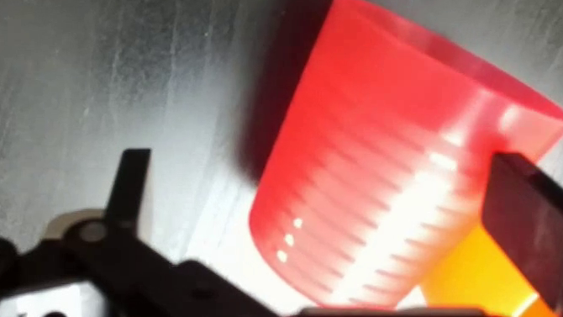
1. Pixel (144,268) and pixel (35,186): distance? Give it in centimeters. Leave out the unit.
14.6
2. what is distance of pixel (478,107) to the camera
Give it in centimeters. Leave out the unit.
16.1
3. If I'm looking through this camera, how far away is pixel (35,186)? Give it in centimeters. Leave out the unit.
22.6
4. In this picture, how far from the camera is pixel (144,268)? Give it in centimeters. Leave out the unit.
9.9
